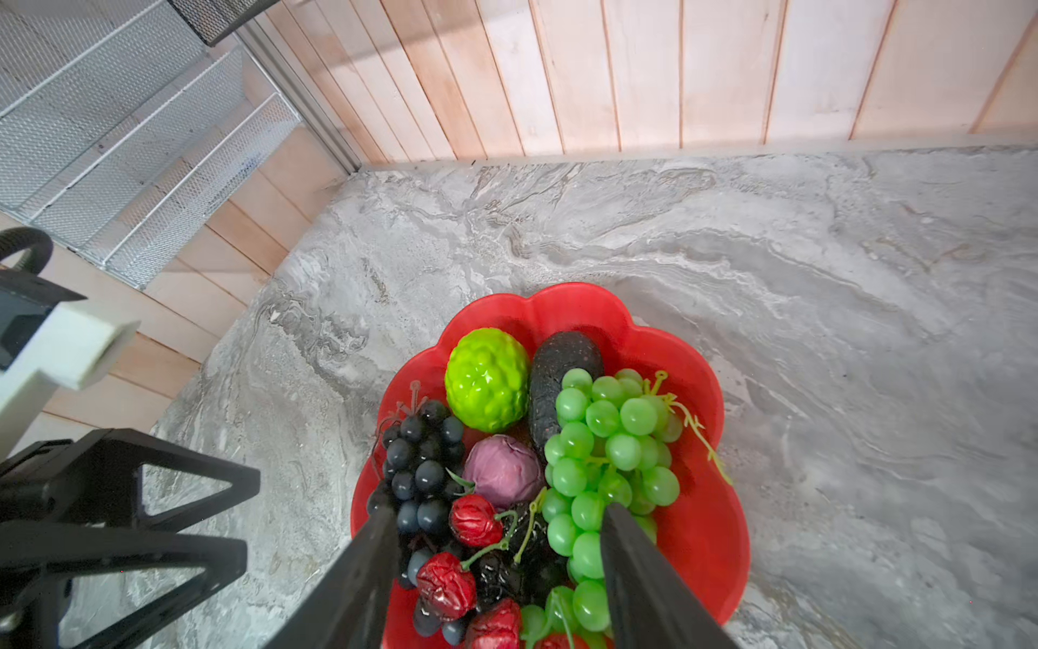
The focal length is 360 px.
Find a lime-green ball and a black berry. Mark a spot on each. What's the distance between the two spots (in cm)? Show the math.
Lime-green ball: at (487, 379), depth ~ 24.8 cm
Black berry: at (500, 578), depth ~ 19.6 cm
Gap across the image ~ 9.3 cm
Depth gap = 24.8 - 19.6 = 5.2 cm
Total distance = sqrt(gap across the image**2 + depth gap**2) = sqrt(9.3**2 + 5.2**2) = 10.7 cm
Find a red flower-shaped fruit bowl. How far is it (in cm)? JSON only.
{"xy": [561, 298], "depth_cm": 28.7}
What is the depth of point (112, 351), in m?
0.166
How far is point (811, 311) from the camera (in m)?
0.251
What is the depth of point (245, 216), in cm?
65.0
